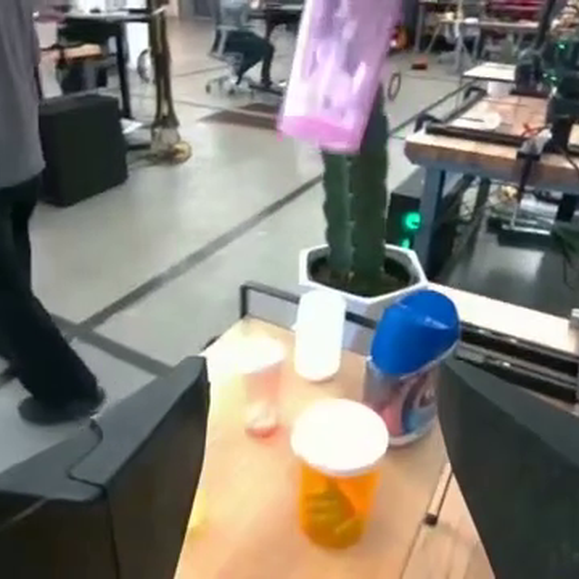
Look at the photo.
1. the depth at the white pot at [365, 303]?
0.485 meters
2. Gripper needs to face the white cap at [335, 472]. What's the shift across and up/down?
0.013 meters right and 0.107 meters down
3. What depth would a depth sensor at the camera report for the squat blue jar at [414, 362]?
0.297 meters
4. In image terms, is the white pot at [365, 303] left of the end effector? (yes/no)
No
5. Estimate how far the squat blue jar at [414, 362] sits to the left or right of the gripper tips.
0.062 meters right
6. how far till the fingertips are even with the white cap at [335, 472]
0.106 meters
